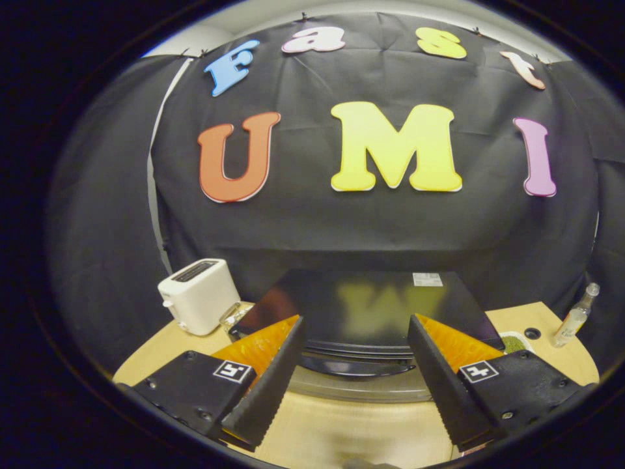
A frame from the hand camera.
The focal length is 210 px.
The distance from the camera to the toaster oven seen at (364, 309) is 25.4 cm.
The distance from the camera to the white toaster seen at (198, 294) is 42.9 cm.
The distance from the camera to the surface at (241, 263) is 63.3 cm.
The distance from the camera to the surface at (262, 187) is 57.9 cm.
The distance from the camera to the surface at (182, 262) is 70.9 cm.
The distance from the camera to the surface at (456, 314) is 19.7 cm.
